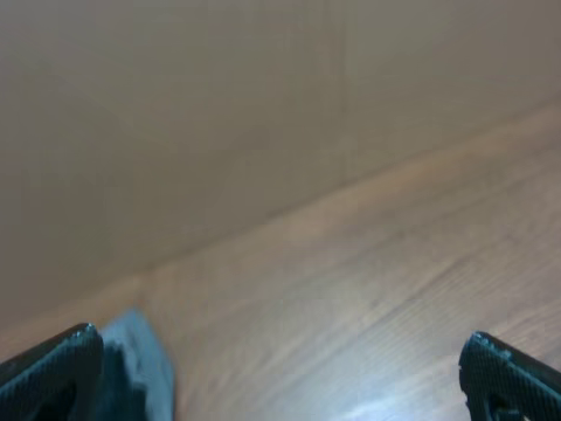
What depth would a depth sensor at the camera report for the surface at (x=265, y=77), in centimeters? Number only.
55.9
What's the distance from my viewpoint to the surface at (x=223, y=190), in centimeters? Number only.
65.3
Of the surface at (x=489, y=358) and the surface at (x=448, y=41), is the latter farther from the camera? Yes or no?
Yes
